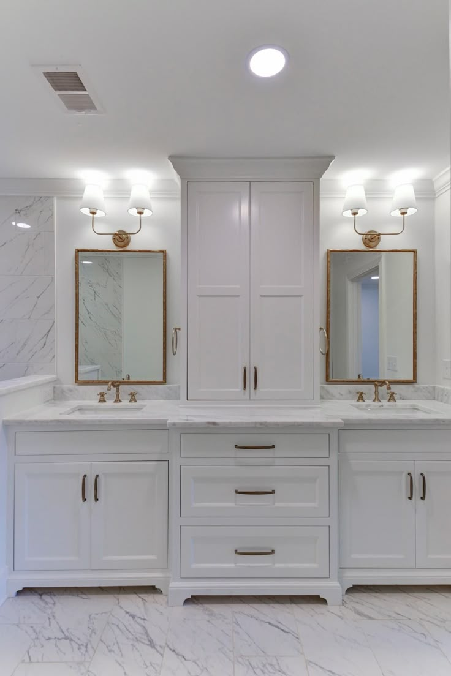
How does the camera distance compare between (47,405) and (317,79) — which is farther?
(47,405)

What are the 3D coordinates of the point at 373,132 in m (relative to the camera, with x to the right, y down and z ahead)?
(0.75, -1.04, 1.96)

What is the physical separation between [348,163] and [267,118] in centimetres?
71

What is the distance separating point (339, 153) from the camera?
7.20 feet

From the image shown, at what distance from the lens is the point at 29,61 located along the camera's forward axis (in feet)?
4.81

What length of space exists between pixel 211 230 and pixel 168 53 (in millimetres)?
978

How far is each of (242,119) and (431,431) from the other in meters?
1.85

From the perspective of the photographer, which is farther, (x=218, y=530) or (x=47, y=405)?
(x=47, y=405)

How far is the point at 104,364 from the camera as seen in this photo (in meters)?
2.60

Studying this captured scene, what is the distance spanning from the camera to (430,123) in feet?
6.18

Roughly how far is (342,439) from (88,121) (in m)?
2.04

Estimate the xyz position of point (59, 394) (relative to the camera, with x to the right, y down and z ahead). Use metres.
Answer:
(-1.12, 0.38, 2.59)

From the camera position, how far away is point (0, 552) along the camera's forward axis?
75.9 inches

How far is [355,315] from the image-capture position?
8.49 ft

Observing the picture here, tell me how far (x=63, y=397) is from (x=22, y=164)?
1489 mm

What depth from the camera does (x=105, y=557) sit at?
1.99 meters

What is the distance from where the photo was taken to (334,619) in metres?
1.81

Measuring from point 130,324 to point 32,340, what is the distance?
67 cm

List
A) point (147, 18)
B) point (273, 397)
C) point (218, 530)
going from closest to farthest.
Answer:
point (147, 18), point (218, 530), point (273, 397)

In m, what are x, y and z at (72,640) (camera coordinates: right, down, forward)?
(-0.66, 1.31, 1.67)

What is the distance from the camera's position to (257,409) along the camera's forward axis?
2240mm

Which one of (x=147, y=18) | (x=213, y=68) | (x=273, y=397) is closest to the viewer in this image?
(x=147, y=18)

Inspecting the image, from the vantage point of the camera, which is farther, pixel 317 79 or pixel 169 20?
pixel 317 79
